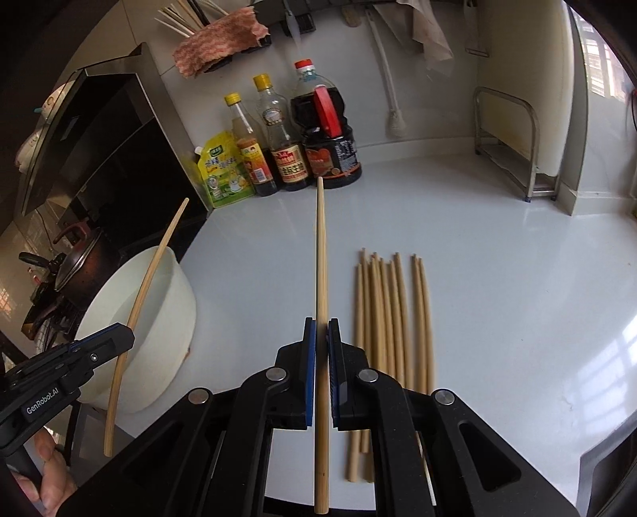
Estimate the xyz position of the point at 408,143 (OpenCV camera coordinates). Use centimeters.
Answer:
(19.4, -28.2, 46.0)

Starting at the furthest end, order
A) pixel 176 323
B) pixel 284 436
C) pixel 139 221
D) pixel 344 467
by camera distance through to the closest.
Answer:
pixel 139 221, pixel 176 323, pixel 284 436, pixel 344 467

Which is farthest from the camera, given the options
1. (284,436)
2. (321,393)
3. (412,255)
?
(412,255)

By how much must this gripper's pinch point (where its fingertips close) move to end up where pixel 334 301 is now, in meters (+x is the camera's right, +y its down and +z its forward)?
(0.015, -0.002, 0.149)

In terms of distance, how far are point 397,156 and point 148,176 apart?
0.608m

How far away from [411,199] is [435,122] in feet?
0.765

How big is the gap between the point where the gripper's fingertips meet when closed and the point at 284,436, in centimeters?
13.0

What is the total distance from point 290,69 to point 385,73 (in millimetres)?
194

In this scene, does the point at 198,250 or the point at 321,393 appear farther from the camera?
the point at 198,250

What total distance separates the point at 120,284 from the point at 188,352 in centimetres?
24.9

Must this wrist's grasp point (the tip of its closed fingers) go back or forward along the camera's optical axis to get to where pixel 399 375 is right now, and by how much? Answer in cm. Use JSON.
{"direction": "forward", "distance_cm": 6.4}

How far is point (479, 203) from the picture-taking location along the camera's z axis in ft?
1.048

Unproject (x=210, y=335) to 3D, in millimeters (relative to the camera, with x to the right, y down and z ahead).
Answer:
(-144, 84, 293)

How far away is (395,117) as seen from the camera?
41.6 cm

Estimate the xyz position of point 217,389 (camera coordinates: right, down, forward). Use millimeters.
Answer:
(-114, 132, 234)

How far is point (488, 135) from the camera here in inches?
15.64

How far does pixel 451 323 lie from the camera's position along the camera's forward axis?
0.215 m

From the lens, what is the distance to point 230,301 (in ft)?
1.068

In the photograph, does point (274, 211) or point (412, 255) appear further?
point (274, 211)

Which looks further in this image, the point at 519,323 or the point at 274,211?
the point at 274,211

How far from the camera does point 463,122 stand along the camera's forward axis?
39.8 cm

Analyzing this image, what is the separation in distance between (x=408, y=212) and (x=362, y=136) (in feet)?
0.794

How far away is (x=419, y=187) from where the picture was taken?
0.390 meters

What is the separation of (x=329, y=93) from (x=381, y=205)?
0.219 m

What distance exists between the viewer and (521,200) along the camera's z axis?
0.972 feet

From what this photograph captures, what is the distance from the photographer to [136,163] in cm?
44.6

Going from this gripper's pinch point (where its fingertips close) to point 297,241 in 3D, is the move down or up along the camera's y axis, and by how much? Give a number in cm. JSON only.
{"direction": "up", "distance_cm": 8.2}
